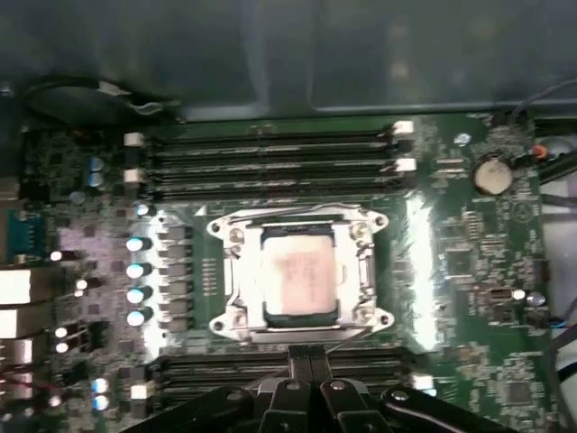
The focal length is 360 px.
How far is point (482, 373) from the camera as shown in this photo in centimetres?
20.1

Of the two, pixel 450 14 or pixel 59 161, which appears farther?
pixel 59 161

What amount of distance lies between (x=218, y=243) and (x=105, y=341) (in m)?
0.086

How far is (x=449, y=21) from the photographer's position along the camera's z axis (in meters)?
0.128

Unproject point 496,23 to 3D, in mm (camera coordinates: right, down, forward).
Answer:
(77, -73, 131)

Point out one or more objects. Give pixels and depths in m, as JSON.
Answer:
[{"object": "shiny metal-framed square socket", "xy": [230, 311], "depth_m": 0.200}, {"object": "cpu", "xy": [299, 273], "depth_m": 0.197}, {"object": "green circuit board", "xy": [469, 244], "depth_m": 0.206}]

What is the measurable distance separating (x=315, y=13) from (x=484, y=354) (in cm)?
19.7

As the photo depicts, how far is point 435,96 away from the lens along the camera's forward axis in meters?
0.193

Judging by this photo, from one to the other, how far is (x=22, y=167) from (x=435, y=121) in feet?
0.795

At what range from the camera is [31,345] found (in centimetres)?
19.0

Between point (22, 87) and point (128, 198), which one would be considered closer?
point (22, 87)

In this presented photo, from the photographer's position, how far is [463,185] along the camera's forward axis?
8.19 inches

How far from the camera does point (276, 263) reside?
0.650 feet

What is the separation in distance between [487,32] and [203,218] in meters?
0.161

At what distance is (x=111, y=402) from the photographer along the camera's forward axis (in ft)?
0.649

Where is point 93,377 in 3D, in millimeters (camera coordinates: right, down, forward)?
(-110, 90, 202)

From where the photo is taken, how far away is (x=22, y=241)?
0.653ft
